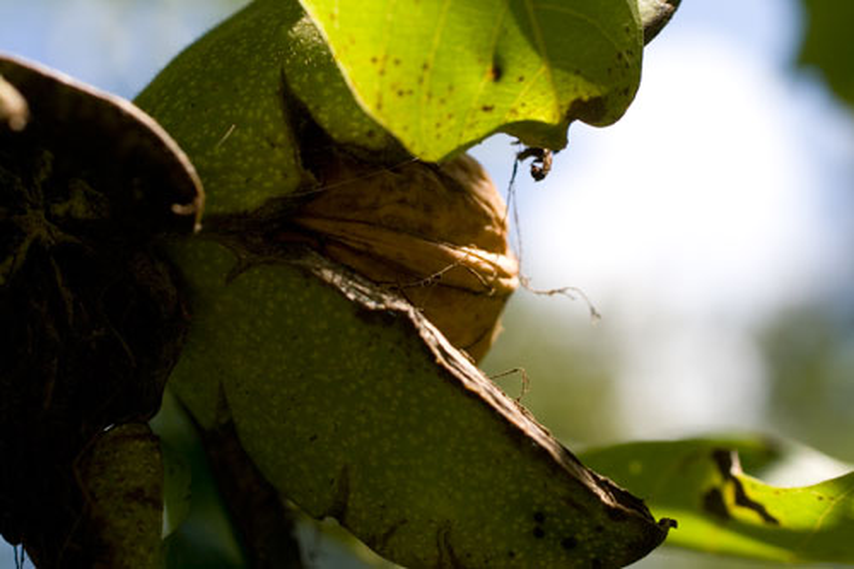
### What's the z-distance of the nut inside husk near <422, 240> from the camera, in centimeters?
It's 18.1 centimeters away.

